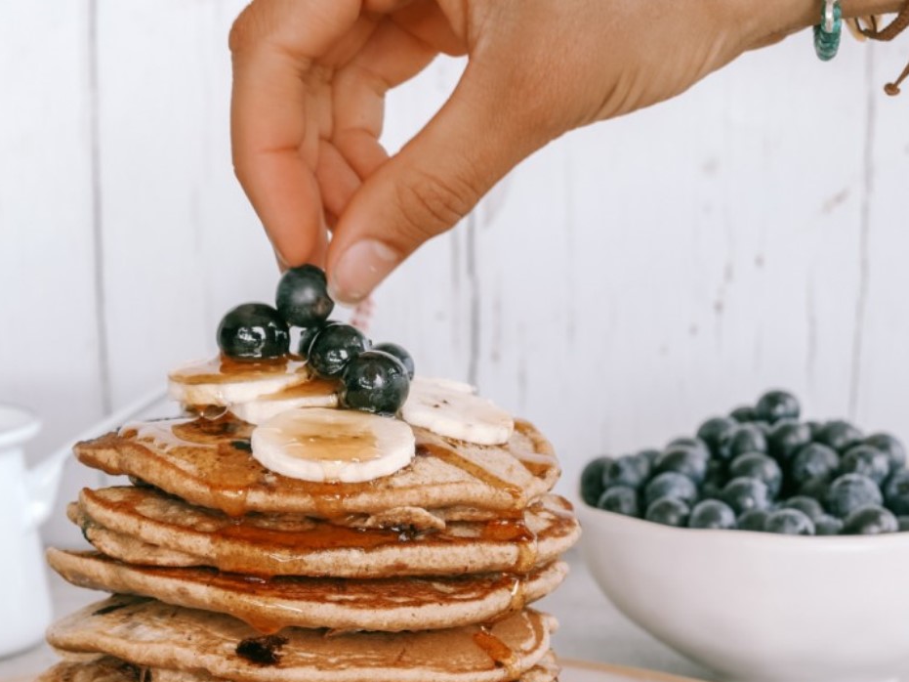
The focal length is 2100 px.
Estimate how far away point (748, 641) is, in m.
0.516
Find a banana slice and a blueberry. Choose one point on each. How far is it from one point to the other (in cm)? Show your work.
Banana slice: pixel (332, 445), depth ≈ 40.7 cm
Blueberry: pixel (254, 333), depth ≈ 44.4 cm
Gap in the image plane ≈ 2.9 cm
Depth gap = 44.4 - 40.7 = 3.7 cm
Distance = √(gap in the image plane² + depth gap²) = √(2.9² + 3.7²) = 4.7 cm
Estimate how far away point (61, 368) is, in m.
0.688
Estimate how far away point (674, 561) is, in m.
0.520
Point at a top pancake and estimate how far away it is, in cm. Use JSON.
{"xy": [255, 488], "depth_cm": 40.4}
